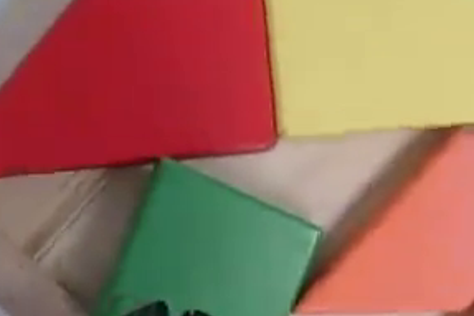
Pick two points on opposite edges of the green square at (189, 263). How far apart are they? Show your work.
True size ≈ 3.6 cm
Opposite edges: (128, 237), (292, 308)
Size in pixels = sqrt((292 - 128)^2 + (308 - 237)^2) = 179 px
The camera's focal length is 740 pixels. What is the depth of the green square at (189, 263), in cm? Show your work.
Distance = focal length * true size / size in pixels = 740 * 3.6 / 179 = 14.9 cm
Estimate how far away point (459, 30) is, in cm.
15.0
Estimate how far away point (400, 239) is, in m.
0.15
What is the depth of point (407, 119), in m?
0.15
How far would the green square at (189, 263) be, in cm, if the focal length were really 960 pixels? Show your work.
Distance = focal length * true size / size in pixels = 960 * 3.6 / 179 = 19.3 cm
